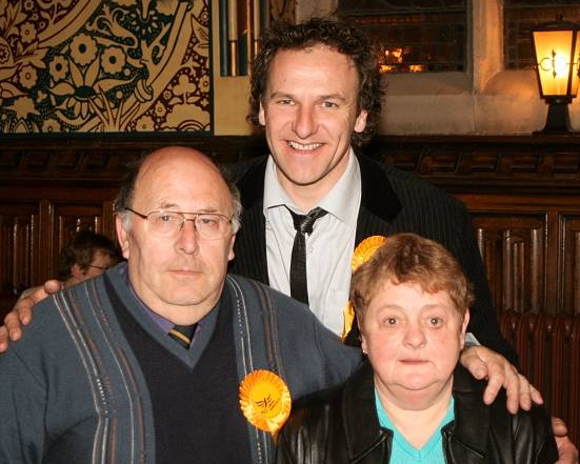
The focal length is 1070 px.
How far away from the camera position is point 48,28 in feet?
17.3

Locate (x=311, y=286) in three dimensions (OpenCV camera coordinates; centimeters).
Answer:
(6, 14, 280)

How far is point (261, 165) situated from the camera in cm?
303

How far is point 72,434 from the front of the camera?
222 centimetres

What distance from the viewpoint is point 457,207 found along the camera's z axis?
2871mm

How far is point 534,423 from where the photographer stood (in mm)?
2292

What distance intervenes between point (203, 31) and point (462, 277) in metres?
3.00

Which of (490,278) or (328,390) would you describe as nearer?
(328,390)

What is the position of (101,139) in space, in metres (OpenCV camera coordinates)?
(-0.93, -0.46, 5.26)

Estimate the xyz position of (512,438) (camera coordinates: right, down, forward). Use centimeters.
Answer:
(47, 44, 228)

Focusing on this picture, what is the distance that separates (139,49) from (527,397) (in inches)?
130

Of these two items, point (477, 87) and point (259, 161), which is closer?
point (259, 161)

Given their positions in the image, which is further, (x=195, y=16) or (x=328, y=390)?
(x=195, y=16)

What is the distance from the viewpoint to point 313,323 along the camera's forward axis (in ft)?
8.47

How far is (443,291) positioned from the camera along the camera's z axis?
225cm

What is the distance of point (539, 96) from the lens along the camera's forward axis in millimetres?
5073

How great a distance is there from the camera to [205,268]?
231cm

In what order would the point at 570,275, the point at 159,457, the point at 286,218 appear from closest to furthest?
the point at 159,457 < the point at 286,218 < the point at 570,275

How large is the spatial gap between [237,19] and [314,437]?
9.81ft

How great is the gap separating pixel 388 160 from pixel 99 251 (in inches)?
56.3

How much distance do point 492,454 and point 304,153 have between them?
2.92ft

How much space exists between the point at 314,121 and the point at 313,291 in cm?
45

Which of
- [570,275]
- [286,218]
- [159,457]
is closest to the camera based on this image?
[159,457]
